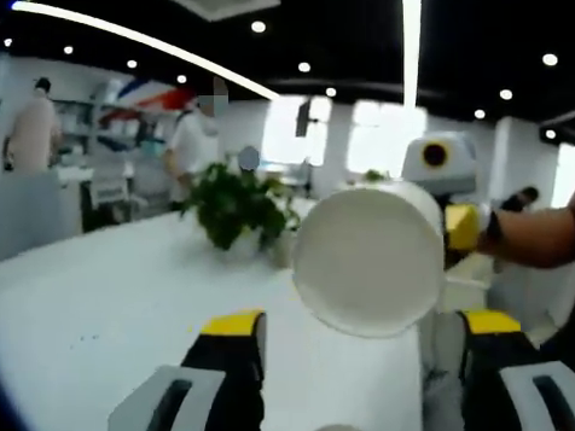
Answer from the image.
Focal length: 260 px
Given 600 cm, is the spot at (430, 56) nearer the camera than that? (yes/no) yes
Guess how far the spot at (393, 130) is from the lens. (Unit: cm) 498.0 cm
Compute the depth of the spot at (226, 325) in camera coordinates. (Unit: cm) 10.3 cm
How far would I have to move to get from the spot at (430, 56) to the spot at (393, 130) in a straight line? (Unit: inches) 89.8 in
